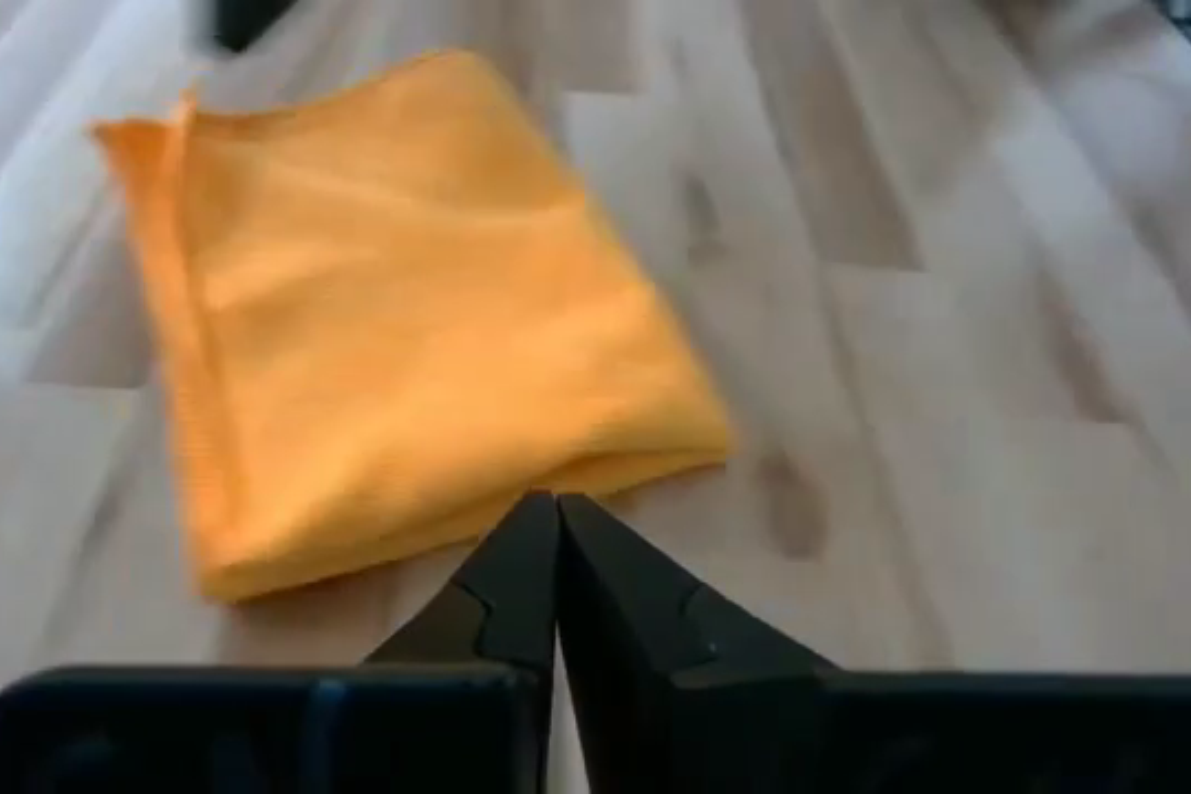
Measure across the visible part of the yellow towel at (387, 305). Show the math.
Actual span ≈ 15.0 cm
Opposite edges: (164, 361), (622, 247)
Apparent span = √((622 - 164)² + (361 - 247)²) = 472 px
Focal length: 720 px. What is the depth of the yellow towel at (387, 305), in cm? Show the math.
Depth = focal length × actual span / apparent span = 720 × 15.0 / 472 = 22.9 cm
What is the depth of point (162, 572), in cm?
18.6
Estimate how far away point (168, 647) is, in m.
0.18
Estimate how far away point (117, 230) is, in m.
0.26
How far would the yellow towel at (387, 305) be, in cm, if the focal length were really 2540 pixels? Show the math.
Depth = focal length × actual span / apparent span = 2540 × 15.0 / 472 = 80.7 cm
